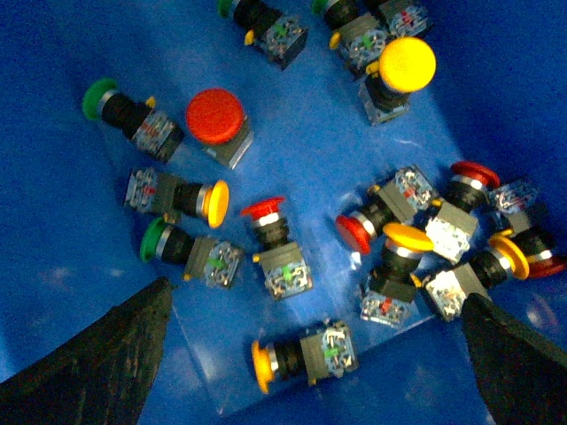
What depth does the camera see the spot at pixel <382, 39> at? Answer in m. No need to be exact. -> Maybe 0.29 m.
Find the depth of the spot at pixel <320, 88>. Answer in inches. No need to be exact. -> Estimated at 12 in.
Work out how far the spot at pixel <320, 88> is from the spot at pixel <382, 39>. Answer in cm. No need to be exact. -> Straight line: 6 cm.
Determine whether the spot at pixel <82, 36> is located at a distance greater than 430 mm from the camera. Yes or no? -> no
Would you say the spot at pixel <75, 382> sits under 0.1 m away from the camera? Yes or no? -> yes
